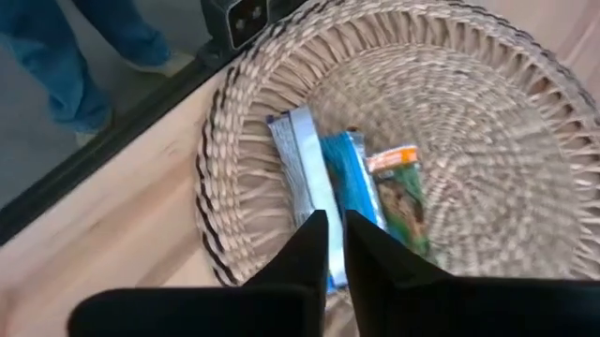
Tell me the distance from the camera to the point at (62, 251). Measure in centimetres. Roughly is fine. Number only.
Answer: 20
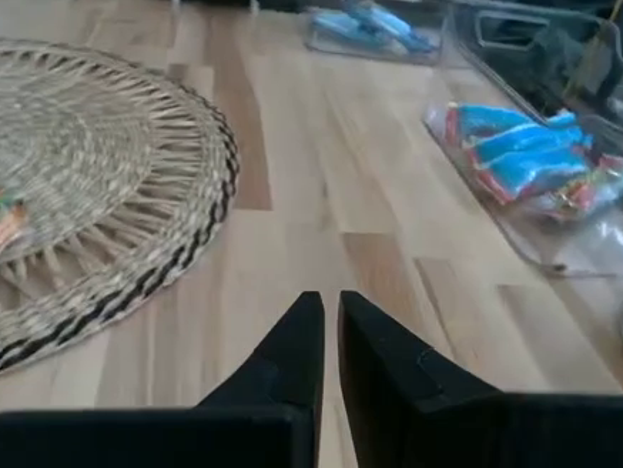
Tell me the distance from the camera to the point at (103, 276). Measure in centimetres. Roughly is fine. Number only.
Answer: 24
